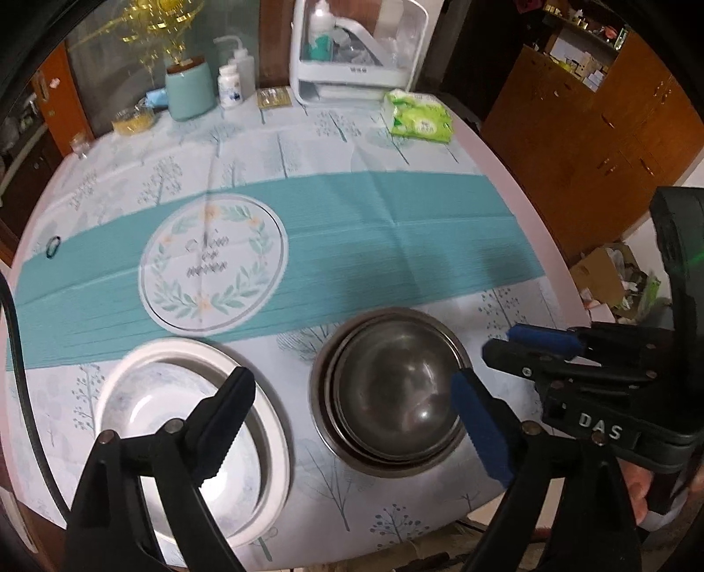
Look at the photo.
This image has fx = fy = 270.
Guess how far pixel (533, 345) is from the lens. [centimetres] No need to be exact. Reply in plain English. Pixel (533, 345) lies at roughly 15 centimetres from the camera.
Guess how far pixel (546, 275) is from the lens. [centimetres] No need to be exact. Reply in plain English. Pixel (546, 275) lies at roughly 36 centimetres from the camera.
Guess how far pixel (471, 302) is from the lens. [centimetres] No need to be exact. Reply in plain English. Pixel (471, 302) lies at roughly 32 centimetres from the camera.
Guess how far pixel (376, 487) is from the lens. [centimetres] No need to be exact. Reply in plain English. Pixel (376, 487) lies at roughly 22 centimetres from the camera.
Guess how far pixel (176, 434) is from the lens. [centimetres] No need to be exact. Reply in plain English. Pixel (176, 434) lies at roughly 7 centimetres from the camera.
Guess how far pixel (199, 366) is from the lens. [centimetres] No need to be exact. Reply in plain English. Pixel (199, 366) lies at roughly 23 centimetres from the camera.
